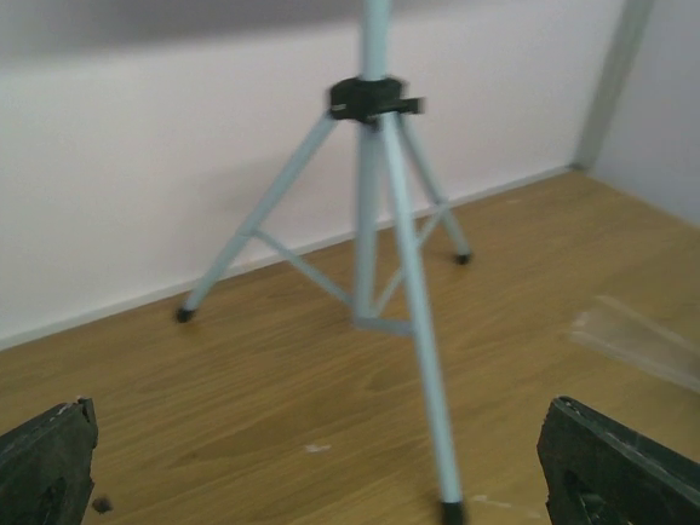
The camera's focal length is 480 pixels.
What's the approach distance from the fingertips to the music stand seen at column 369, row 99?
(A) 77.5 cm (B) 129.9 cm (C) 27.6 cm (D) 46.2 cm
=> C
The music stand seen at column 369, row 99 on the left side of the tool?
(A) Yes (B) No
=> B
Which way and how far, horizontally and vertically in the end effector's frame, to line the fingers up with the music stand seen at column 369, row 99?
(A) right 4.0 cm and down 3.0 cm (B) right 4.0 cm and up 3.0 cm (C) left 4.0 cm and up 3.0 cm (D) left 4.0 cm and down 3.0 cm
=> B
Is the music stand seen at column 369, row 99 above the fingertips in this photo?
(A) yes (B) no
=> A
